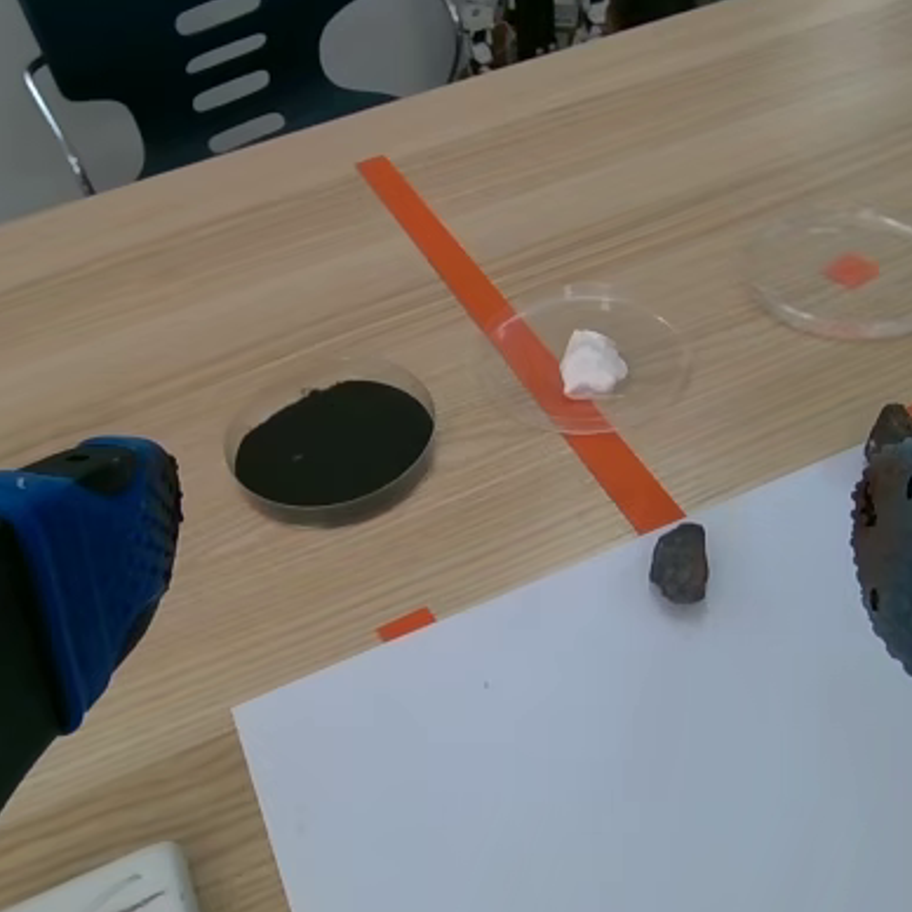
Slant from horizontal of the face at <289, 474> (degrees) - 3°
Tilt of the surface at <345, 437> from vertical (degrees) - 87°
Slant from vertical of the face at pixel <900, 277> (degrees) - 89°
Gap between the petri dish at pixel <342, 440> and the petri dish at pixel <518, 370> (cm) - 2.6 centimeters
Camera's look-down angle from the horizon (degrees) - 46°
